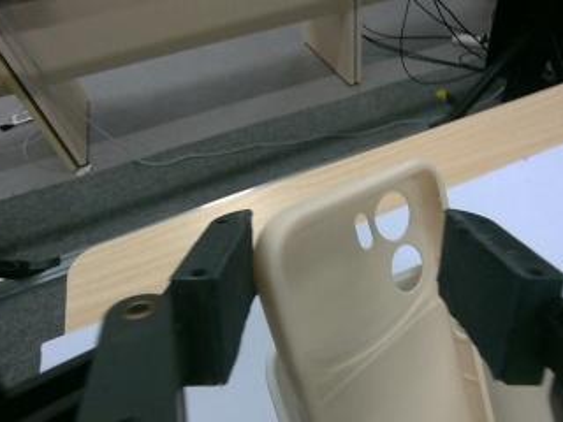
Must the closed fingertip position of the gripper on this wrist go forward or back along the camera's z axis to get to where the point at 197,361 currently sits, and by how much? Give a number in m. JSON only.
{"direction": "back", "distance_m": 0.036}

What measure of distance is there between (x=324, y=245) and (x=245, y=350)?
0.493 feet

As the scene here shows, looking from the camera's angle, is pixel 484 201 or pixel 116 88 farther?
pixel 116 88

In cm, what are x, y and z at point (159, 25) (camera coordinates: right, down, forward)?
(-42.6, -65.4, 138.4)

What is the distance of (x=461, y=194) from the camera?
30.5 centimetres

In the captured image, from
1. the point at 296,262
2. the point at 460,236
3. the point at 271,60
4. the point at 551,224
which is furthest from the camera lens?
the point at 271,60

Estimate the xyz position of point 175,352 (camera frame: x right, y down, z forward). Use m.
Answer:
(-0.016, 0.022, 0.061)

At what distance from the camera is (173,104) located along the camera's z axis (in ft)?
6.09

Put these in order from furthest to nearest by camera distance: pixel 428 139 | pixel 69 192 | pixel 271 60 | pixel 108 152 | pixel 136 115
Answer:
pixel 271 60
pixel 136 115
pixel 108 152
pixel 69 192
pixel 428 139

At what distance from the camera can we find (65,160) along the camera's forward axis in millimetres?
1586

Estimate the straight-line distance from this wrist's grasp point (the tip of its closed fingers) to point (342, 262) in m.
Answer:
0.03

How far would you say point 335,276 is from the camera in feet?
0.43

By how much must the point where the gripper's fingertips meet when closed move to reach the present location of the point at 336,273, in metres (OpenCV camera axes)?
(0.000, 0.014, 0.021)

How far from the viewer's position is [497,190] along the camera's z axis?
0.30 metres

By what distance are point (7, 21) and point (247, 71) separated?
988mm

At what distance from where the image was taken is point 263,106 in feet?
5.65

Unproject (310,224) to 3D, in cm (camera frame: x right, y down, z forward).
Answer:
(1.0, 0.4, 12.2)

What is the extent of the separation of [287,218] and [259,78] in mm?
1918

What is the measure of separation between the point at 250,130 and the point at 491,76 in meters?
0.94

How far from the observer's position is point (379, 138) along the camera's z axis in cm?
145.1

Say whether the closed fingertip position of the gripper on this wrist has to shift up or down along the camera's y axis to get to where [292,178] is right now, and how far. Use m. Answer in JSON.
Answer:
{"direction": "up", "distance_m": 0.040}

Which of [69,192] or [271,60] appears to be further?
[271,60]

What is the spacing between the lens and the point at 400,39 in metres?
1.96

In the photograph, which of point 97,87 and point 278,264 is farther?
point 97,87

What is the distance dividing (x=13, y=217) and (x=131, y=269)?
140.0cm

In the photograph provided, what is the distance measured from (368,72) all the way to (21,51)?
1.35 m

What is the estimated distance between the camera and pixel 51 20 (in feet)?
4.25
